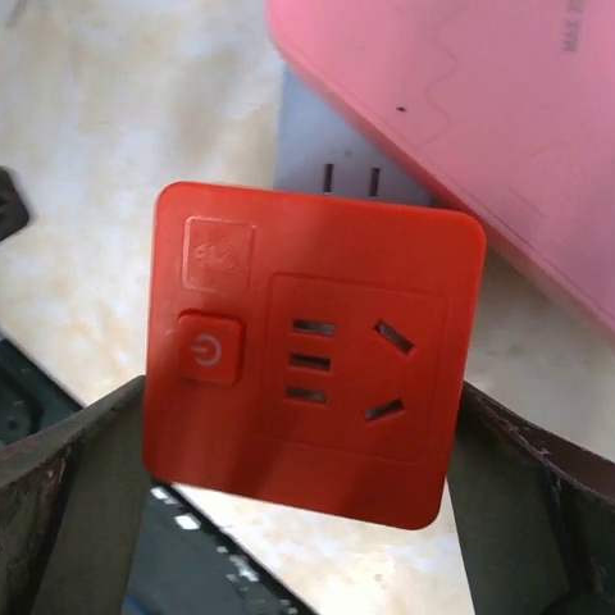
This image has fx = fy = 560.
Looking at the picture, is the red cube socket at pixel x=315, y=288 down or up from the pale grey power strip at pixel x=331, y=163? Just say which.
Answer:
down
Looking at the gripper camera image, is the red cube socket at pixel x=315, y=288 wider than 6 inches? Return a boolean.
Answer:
false
